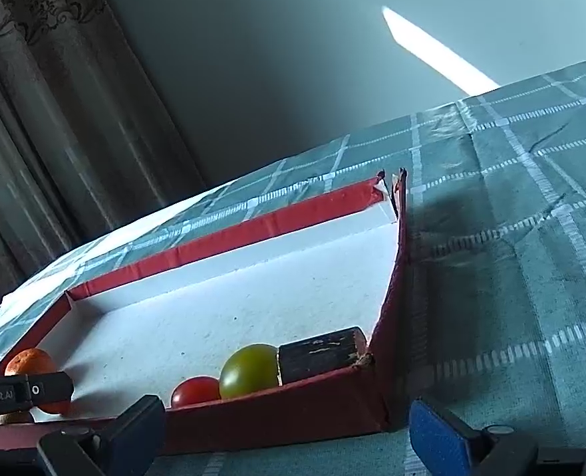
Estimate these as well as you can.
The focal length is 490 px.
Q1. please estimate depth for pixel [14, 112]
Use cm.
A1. That's 105.7cm.

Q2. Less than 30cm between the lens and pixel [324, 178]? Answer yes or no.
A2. no

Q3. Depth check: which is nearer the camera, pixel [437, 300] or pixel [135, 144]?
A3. The nearer one is pixel [437, 300].

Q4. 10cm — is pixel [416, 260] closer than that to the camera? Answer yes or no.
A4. no

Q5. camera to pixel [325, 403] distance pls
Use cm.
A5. The depth is 17.9cm.

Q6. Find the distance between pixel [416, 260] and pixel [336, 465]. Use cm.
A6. Just about 14.5cm.

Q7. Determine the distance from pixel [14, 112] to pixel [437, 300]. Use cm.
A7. Around 115.9cm, point to point.

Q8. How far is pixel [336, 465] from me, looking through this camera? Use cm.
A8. The camera is 17.6cm from pixel [336, 465].

